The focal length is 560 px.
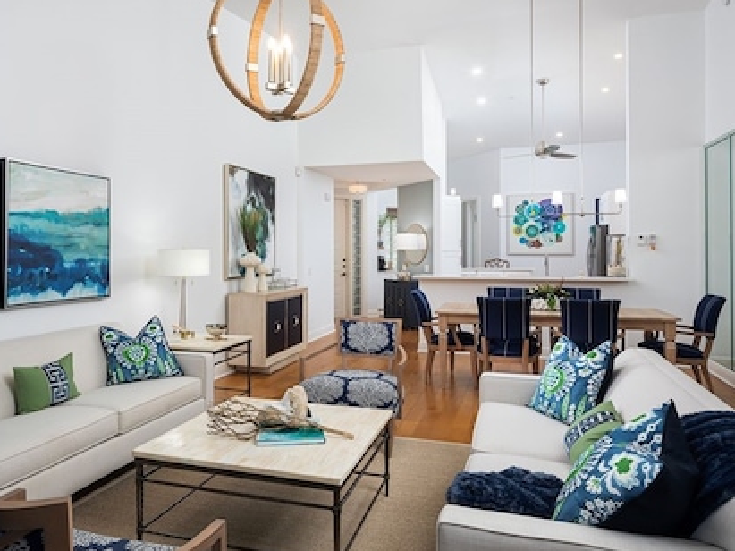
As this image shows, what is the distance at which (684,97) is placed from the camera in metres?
6.30

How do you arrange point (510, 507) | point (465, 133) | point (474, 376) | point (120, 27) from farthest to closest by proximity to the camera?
point (465, 133) → point (474, 376) → point (120, 27) → point (510, 507)

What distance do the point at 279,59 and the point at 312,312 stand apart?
506cm

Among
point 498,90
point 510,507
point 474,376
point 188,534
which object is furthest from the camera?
point 498,90

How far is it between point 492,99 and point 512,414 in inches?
277

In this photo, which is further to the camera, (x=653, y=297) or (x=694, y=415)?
(x=653, y=297)

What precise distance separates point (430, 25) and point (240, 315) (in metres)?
3.72

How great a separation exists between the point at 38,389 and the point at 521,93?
7842 millimetres

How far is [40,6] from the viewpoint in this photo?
11.4 feet

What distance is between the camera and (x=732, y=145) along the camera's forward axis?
222 inches

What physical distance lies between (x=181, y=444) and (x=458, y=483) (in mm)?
1252

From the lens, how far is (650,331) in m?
5.42

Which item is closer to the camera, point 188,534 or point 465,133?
point 188,534

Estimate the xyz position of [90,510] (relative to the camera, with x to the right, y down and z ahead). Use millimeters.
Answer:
(-1409, 1190, 2757)

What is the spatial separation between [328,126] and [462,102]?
297 centimetres

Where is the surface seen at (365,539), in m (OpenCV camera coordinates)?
(-0.02, 1.19, 2.57)

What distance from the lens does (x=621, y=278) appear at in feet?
21.6

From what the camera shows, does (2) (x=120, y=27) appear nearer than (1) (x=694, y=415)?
No

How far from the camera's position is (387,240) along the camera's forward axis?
1246 cm

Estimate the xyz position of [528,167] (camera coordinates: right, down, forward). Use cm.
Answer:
(348, -238, 1241)

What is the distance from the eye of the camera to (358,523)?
271cm

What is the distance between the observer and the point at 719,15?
572cm

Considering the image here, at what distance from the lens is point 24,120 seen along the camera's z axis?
11.1ft
